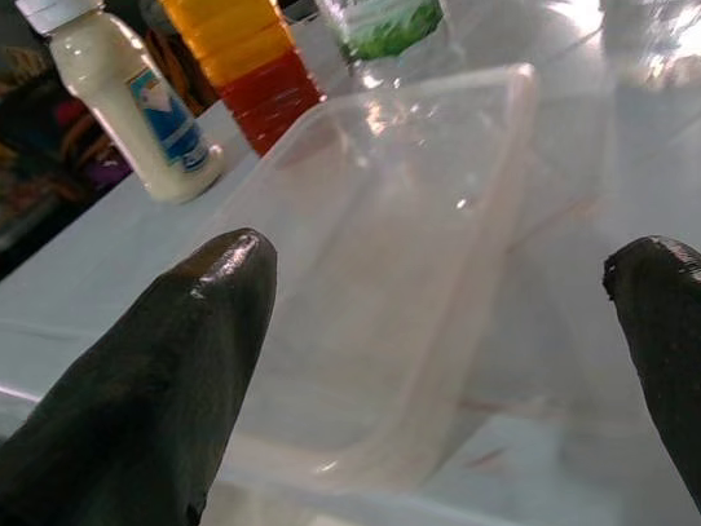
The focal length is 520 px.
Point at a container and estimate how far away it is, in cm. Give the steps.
Location: (105, 63)
Opposite edges: (90, 109), (154, 63)
Apparent size = √((154 − 90)² + (109 − 63)²) = 79 px
Physical size ≈ 4.8 cm
Depth = focal length × physical size ÷ apparent size = 520 × 4.8 ÷ 79 = 31.6 cm
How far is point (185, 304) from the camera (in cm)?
6.9
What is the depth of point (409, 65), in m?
0.274
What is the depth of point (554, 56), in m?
0.308
